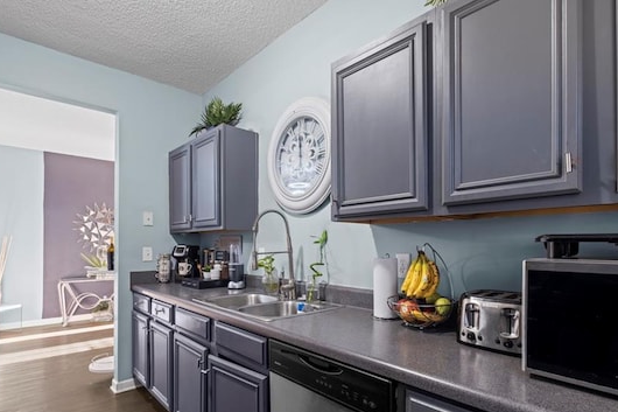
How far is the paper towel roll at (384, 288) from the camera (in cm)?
157.1
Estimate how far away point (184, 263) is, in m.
3.14
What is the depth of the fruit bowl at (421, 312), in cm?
133.6
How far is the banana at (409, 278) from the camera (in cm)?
145.1
